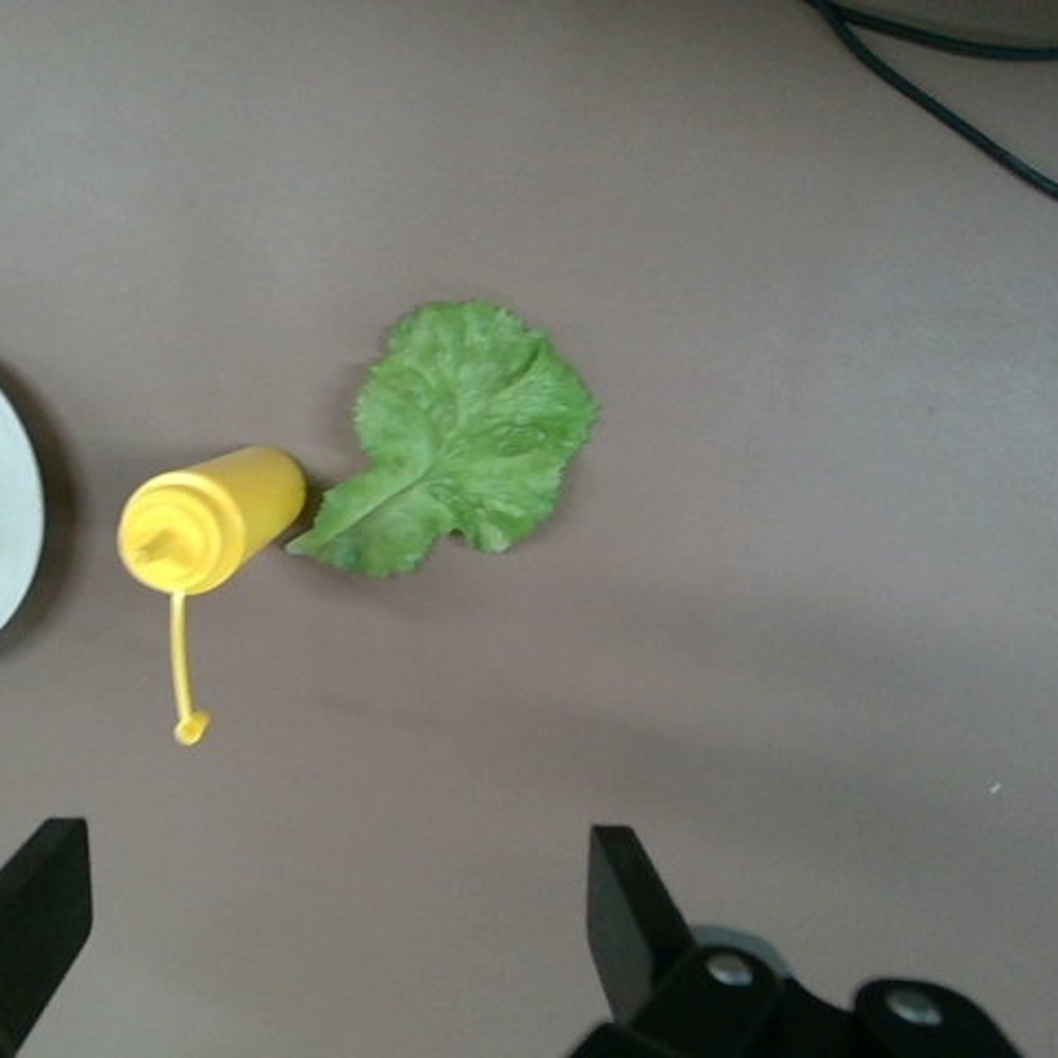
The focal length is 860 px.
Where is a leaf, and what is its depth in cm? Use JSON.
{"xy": [472, 417], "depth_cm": 42.9}
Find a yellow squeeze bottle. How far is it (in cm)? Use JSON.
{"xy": [192, 523], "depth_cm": 30.7}
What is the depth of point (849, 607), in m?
0.442
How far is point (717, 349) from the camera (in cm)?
42.4
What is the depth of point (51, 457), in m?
0.463
